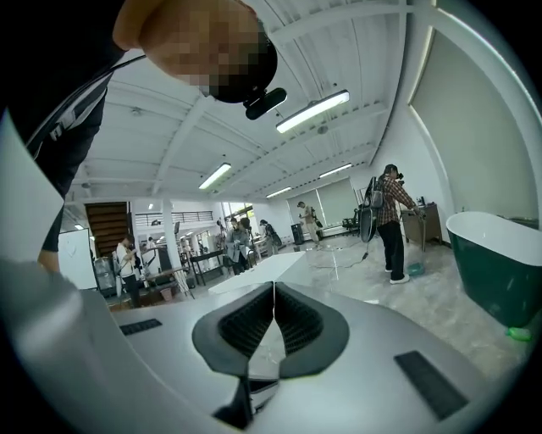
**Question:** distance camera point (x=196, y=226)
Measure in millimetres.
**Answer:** 4495 millimetres

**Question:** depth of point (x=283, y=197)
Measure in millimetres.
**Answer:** 5001 millimetres

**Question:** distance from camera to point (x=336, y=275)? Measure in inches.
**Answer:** 81.6 inches

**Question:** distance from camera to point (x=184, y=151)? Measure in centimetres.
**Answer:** 200.3 centimetres

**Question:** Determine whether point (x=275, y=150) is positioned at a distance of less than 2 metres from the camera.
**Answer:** no

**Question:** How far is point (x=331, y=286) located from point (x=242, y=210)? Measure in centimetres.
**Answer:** 382.6 centimetres

